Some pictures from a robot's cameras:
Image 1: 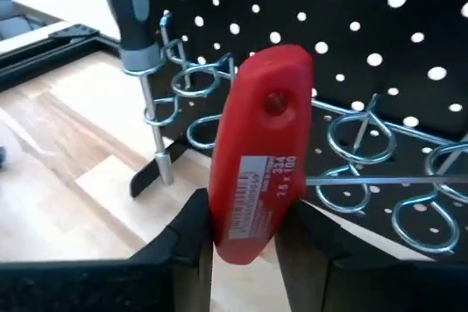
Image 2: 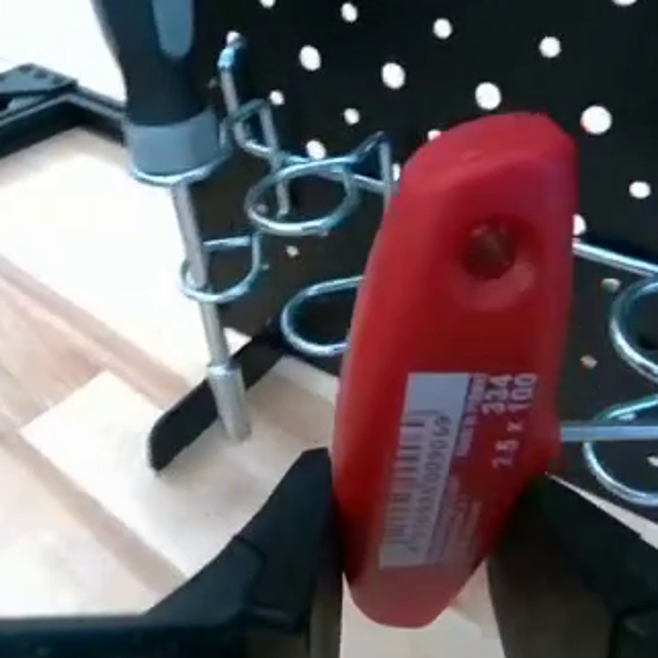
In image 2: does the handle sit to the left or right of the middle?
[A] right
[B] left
B
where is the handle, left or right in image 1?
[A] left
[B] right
A
